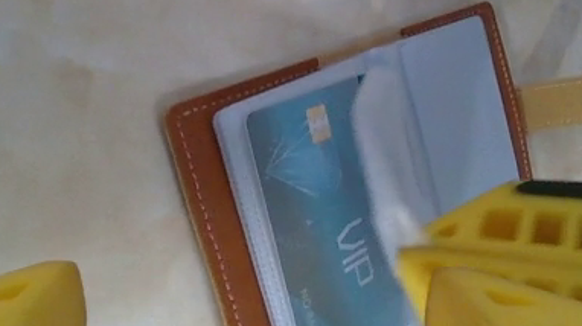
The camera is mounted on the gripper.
Is the holder near column 203, row 256 on the gripper's line, within 1 in? Answer yes or no.
No
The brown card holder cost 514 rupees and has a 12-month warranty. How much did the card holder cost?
514 rupees
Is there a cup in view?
No, no cup.
How much do the fingers need to go left or right to get in line with the blue card near column 329, row 239, in inches?
Right: 0.9 in
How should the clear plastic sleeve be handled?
Gently, without tearing or creasing it.
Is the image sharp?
No, it looks rather soft and slightly blurry.
